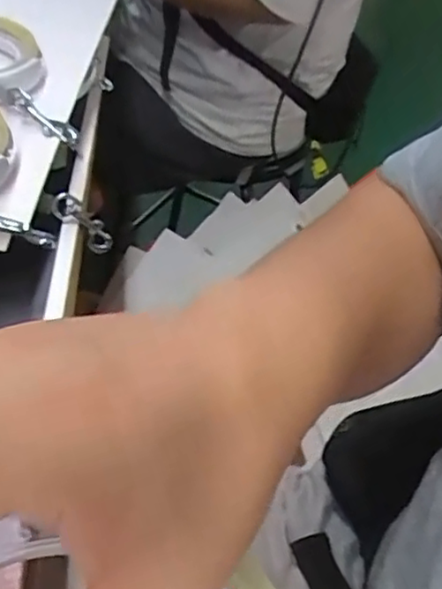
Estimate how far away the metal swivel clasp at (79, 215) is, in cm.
49.8
